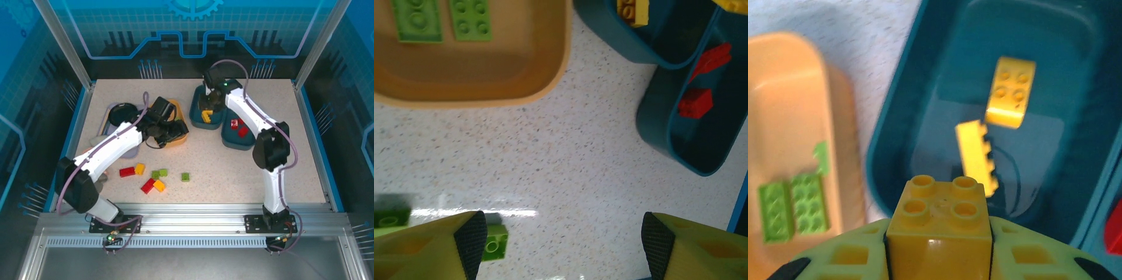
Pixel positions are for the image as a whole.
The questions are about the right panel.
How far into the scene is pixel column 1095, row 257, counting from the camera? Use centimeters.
21.0
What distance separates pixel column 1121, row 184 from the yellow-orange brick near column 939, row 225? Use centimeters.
21.0
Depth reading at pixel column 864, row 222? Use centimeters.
24.8
